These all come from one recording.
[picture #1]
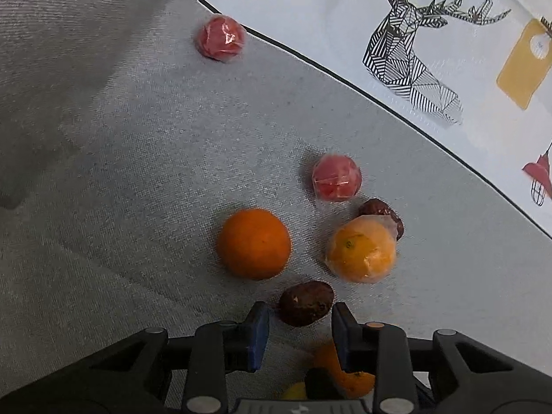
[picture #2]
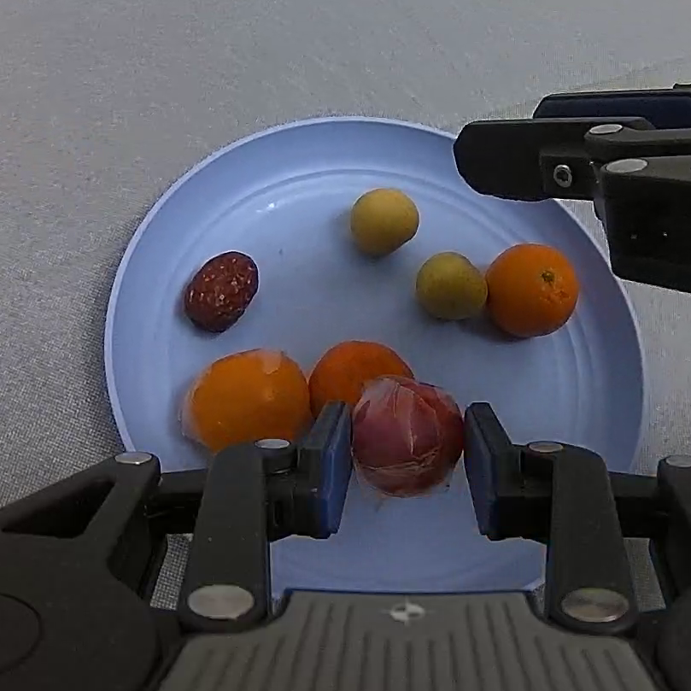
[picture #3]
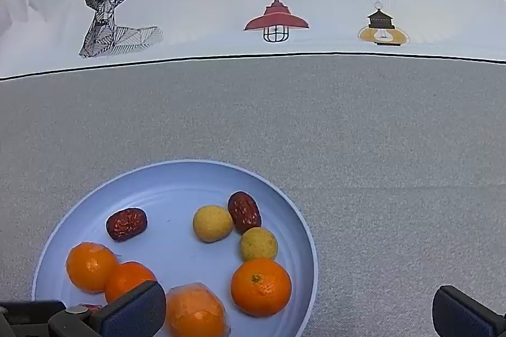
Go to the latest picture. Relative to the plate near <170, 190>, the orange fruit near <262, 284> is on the right in the image.
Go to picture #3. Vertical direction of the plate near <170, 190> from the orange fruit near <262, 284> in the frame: up
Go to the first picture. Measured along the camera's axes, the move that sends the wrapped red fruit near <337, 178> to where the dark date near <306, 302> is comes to 1 inch to the left, 3 inches down and 1 inch back.
